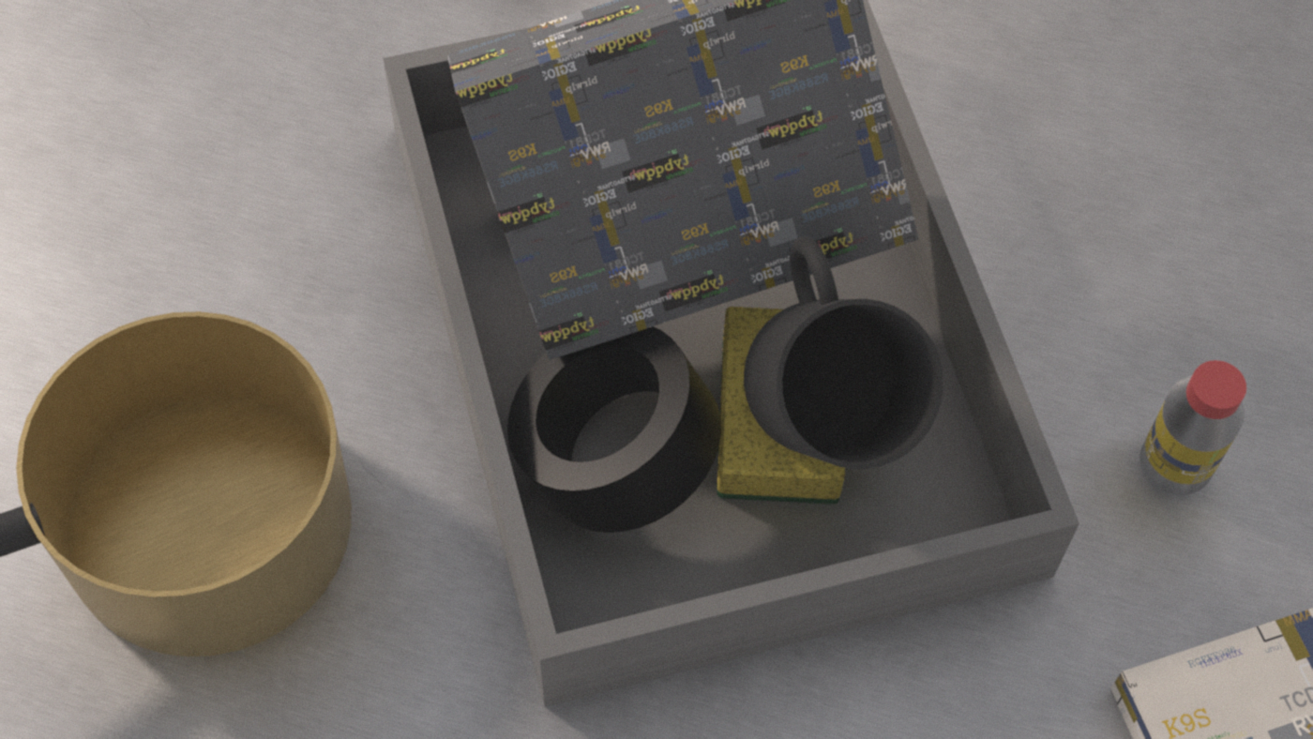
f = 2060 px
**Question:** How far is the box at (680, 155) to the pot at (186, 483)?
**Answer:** 13.7 inches

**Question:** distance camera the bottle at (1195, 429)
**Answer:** 44.9 inches

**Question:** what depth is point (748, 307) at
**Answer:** 49.4 inches

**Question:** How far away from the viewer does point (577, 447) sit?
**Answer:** 47.6 inches

